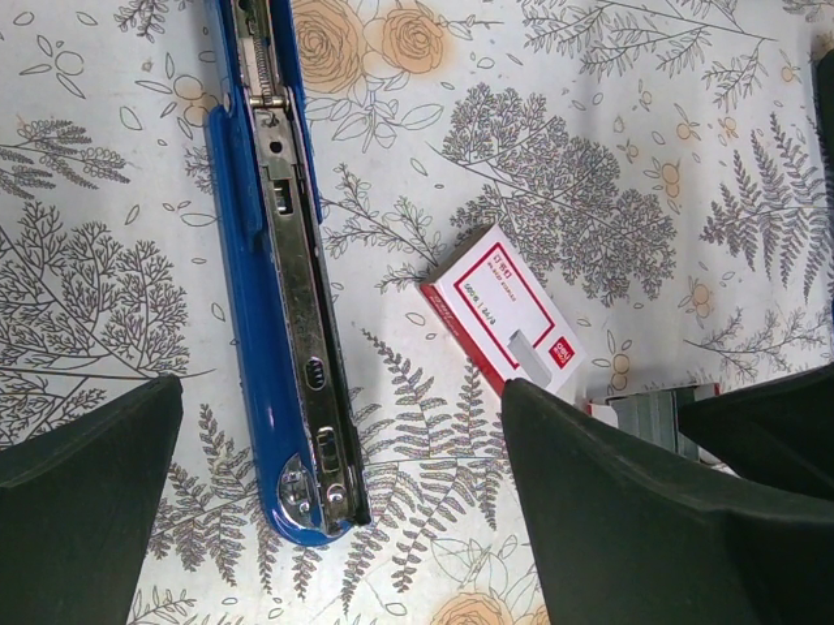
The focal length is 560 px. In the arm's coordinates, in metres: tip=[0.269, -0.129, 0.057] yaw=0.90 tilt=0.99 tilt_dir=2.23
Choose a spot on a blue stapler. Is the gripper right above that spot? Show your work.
Blue stapler: pixel (308, 452)
Spot straight below the gripper: (316, 385)
Gap right in the image ≈ -0.002 m
Gap up in the image ≈ -0.020 m
Image right, in the arm's axes = (cos(yaw), sin(yaw)) = (cos(0.90), sin(0.90)) = (0.622, 0.783)
Image up, in the arm's axes = (-sin(yaw), cos(yaw)) = (-0.783, 0.622)
Move = gap right * image right + gap up * image up = -0.002 * (0.622, 0.783) + (-0.020) * (-0.783, 0.622) = (0.014, -0.014) m
New position = tip + move = (0.269, -0.129) + (0.014, -0.014) = (0.283, -0.143) m
Distance to move = sqrt(0.014^2 + (-0.014)^2) = 0.01980 m
Lined up (within 0.02 m)? 0.01980 < 0.02, so yes
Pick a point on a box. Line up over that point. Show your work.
Box: pixel (488, 298)
Spot straight below the gripper: (316, 385)
Gap right in the image ≈ 0.072 m
Gap up in the image ≈ 0.032 m
Image right, in the arm's axes = (cos(yaw), sin(yaw)) = (cos(0.90), sin(0.90)) = (0.622, 0.783)
Image up, in the arm's axes = (-sin(yaw), cos(yaw)) = (-0.783, 0.622)
Move = gap right * image right + gap up * image up = 0.072 * (0.622, 0.783) + 0.032 * (-0.783, 0.622) = (0.020, 0.076) m
New position = tip + move = (0.269, -0.129) + (0.020, 0.076) = (0.289, -0.053) m
Distance to move = sqrt(0.020^2 + 0.076^2) = 0.079 m
Lined up before moving (within 0.02 m)? 0.079 >= 0.02, so no
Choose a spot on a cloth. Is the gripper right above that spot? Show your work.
Cloth: pixel (594, 123)
Spot straight below the gripper: (316, 385)
Gap right in the image ≈ 0.137 m
Gap up in the image ≈ 0.115 m
Image right, in the arm's axes = (cos(yaw), sin(yaw)) = (cos(0.90), sin(0.90)) = (0.622, 0.783)
Image up, in the arm's axes = (-sin(yaw), cos(yaw)) = (-0.783, 0.622)
Move = gap right * image right + gap up * image up = 0.137 * (0.622, 0.783) + 0.115 * (-0.783, 0.622) = (-0.005, 0.179) m
New position = tip + move = (0.269, -0.129) + (-0.005, 0.179) = (0.264, 0.050) m
Distance to move = sqrt((-0.005)^2 + 0.179^2) = 0.179 m
Lined up (within 0.02 m)? 0.179 >= 0.02, so no
